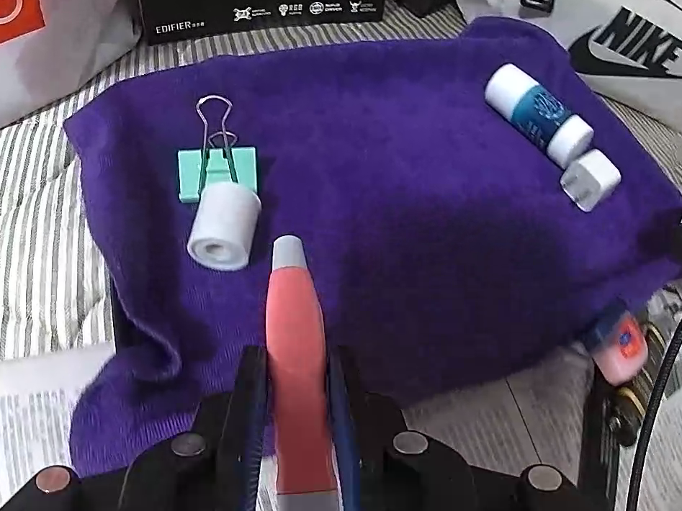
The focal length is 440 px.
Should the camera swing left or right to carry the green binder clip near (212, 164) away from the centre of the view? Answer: right
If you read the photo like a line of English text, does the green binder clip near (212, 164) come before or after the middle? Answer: before
